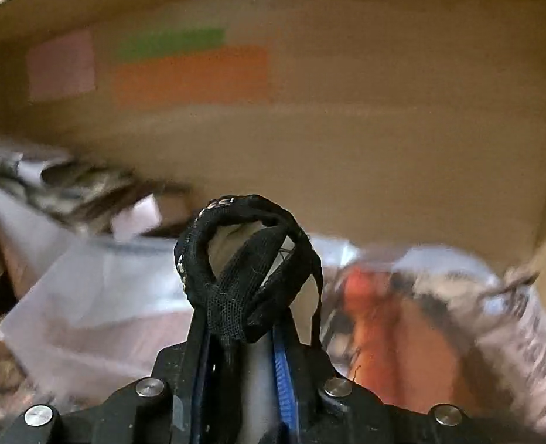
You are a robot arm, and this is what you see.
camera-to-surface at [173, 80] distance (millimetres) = 386
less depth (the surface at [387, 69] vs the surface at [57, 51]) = surface at [387, 69]
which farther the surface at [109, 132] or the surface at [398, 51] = surface at [109, 132]
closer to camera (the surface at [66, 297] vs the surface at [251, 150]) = surface at [66, 297]
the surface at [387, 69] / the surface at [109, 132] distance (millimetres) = 355
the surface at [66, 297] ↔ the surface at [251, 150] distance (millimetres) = 258
